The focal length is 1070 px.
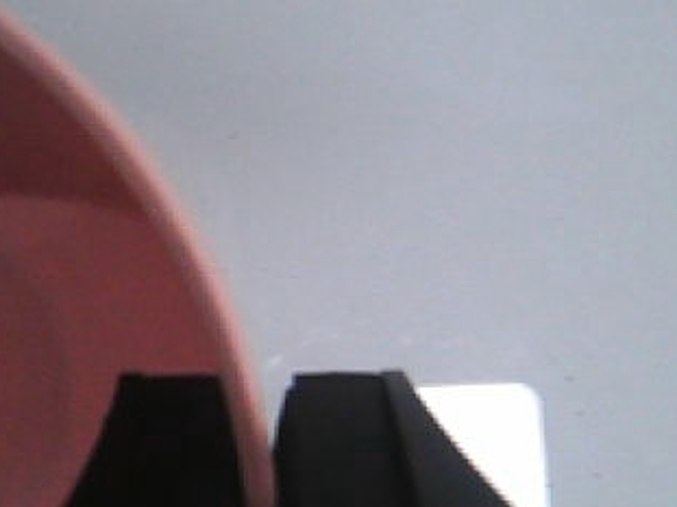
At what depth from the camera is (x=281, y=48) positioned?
0.929 ft

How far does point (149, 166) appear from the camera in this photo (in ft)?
0.874

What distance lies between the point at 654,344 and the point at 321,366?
0.297 ft

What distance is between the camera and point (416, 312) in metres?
0.293

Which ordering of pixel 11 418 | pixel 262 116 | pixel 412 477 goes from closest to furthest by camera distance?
1. pixel 412 477
2. pixel 11 418
3. pixel 262 116

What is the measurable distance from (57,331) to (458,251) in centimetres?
15.0

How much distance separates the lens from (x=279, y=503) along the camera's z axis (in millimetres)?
96

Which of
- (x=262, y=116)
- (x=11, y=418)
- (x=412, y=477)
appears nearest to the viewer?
(x=412, y=477)

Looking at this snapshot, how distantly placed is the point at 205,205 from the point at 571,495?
0.125 meters

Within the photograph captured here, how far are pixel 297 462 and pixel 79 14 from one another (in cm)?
20.5

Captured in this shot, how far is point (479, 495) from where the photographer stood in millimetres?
92

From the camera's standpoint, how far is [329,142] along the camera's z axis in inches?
11.27

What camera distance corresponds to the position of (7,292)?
16.5 cm

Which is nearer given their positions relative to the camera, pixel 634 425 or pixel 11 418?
pixel 11 418

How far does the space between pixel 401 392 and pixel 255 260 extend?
0.178 metres

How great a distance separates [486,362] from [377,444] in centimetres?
19.9

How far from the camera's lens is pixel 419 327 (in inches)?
11.54

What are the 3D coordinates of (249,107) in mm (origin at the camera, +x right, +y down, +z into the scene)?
(-24, -39, 282)

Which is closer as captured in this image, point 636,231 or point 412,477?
point 412,477

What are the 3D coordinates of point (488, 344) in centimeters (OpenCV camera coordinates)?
(4.0, 2.4, 29.6)

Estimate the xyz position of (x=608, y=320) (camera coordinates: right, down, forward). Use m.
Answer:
(0.072, 0.018, 0.300)

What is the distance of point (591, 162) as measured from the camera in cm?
29.8

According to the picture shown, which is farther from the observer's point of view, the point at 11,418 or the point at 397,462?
the point at 11,418
